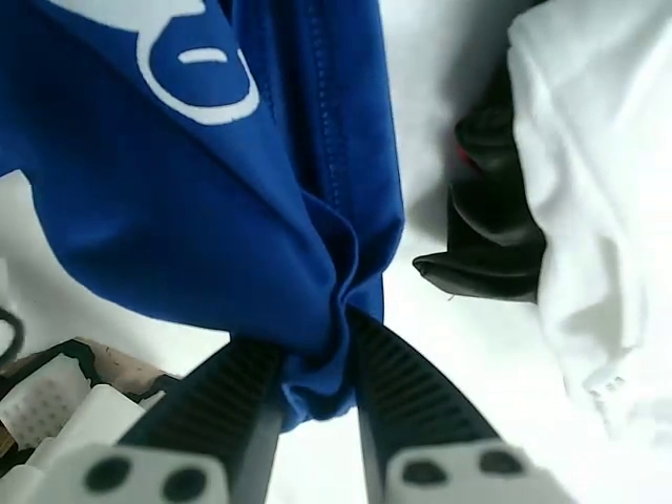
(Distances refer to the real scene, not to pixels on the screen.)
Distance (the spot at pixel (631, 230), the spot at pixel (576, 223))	11 millimetres
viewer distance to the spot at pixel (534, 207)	121 millimetres
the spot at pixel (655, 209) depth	104 millimetres
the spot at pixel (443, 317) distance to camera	210 millimetres
